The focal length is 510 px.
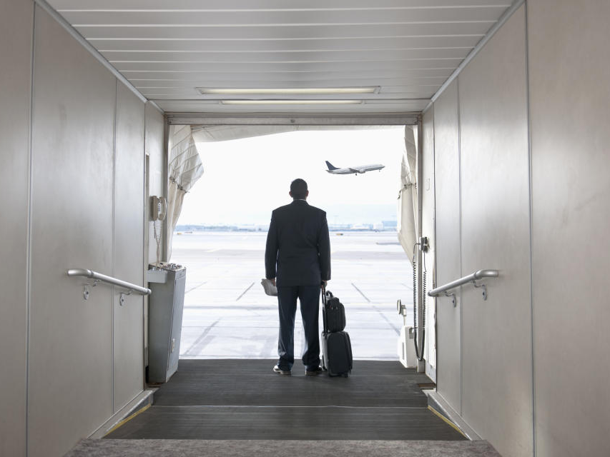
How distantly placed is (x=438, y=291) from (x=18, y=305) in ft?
8.97

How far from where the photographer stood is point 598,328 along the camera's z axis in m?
1.75

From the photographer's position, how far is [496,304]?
277 cm

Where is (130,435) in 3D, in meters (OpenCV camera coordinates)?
(-1.10, 1.30, 3.18)

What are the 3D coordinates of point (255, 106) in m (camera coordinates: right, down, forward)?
(-0.47, -1.16, 4.80)

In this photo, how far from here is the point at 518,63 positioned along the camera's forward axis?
2.48 m

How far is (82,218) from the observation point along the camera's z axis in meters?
2.93

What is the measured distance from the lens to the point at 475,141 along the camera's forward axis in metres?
3.17

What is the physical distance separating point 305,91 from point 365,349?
300 centimetres

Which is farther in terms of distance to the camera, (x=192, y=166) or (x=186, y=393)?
(x=192, y=166)

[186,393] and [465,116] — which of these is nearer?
[465,116]

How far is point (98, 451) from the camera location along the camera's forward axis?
2589 mm

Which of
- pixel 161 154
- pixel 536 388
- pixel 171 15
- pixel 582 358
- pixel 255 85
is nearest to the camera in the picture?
pixel 582 358

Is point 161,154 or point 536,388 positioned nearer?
point 536,388

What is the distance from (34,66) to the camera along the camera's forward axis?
2346mm

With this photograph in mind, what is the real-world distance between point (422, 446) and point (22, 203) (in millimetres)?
2276

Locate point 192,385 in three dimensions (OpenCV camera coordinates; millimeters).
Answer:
(-969, 1360, 4369)

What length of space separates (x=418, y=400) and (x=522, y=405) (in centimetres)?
174

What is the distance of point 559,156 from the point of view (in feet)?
6.77

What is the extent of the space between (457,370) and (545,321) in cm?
154

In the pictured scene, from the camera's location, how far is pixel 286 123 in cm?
518

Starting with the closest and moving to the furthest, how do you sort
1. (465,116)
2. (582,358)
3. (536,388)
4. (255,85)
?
(582,358) < (536,388) < (465,116) < (255,85)

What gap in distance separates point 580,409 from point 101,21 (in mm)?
2903
